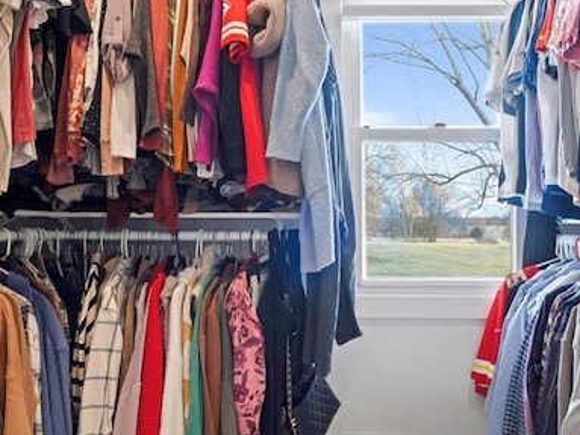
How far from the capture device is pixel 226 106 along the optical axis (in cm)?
148

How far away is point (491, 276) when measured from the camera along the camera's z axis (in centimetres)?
233

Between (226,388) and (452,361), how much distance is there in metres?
0.99

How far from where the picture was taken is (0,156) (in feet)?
4.31

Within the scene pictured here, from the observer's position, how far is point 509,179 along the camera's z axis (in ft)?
6.23

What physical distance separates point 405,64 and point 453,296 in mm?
903

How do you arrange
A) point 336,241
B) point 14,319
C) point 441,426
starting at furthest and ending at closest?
1. point 441,426
2. point 336,241
3. point 14,319

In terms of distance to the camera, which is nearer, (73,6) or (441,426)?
(73,6)

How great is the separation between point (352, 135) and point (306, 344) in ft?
3.12

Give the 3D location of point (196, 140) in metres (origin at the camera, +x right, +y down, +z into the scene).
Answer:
(-0.21, -0.18, 1.50)

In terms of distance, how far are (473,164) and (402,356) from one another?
0.77m

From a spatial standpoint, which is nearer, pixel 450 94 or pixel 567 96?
pixel 567 96

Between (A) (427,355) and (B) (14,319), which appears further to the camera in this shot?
(A) (427,355)

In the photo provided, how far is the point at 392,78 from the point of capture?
2.40 meters

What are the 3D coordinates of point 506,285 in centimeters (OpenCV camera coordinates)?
(73, 23, 207)

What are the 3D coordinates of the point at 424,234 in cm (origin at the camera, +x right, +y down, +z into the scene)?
(52, 6, 238)

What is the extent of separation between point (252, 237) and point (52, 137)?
589 mm

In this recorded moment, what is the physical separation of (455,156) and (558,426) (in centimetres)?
119

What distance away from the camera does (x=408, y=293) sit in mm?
2322

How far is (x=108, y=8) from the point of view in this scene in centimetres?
154

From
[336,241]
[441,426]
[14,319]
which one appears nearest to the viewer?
[14,319]

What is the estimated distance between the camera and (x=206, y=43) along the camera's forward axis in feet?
5.00

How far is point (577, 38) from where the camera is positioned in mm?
1254
